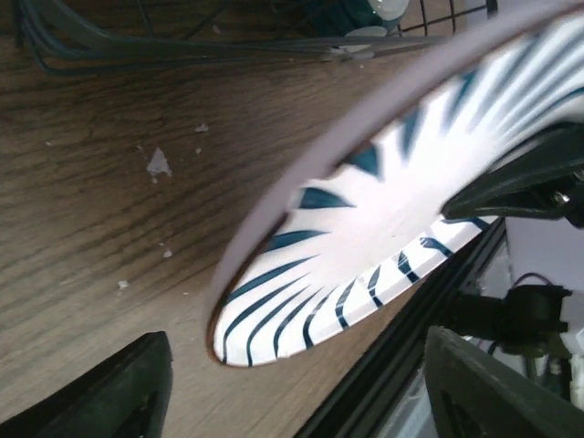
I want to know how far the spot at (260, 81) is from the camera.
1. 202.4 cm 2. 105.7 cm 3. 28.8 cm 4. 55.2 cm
3
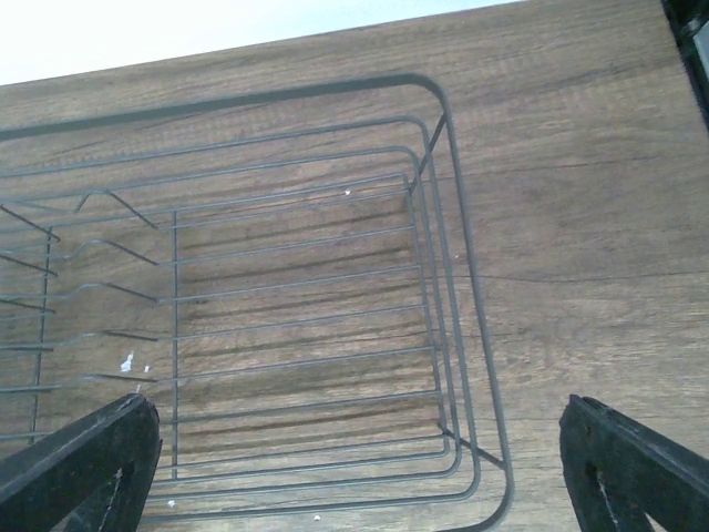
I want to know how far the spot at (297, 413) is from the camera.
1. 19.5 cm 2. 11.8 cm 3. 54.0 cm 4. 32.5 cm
4
